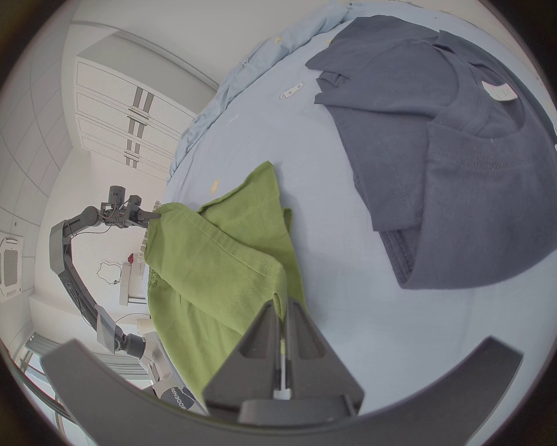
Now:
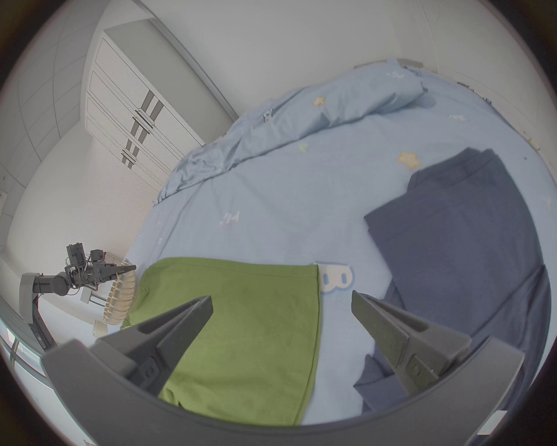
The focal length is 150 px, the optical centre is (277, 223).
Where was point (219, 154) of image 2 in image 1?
[215, 102]
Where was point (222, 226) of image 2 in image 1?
[228, 127]
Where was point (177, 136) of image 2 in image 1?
[172, 118]
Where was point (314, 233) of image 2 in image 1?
[282, 86]
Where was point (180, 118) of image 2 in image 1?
[171, 101]
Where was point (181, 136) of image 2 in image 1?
[176, 117]
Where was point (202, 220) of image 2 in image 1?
[212, 139]
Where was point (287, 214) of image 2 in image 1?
[267, 91]
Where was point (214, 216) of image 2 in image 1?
[221, 129]
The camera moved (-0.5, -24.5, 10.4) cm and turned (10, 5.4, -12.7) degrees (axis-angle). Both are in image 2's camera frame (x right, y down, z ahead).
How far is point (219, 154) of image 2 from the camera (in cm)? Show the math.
Match in image 1: (215, 102)
Lens distortion: too large to triangulate
Depth: about 50.3 cm
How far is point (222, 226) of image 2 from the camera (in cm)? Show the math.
Match in image 1: (228, 127)
Lens distortion: too large to triangulate
Depth: about 30.6 cm
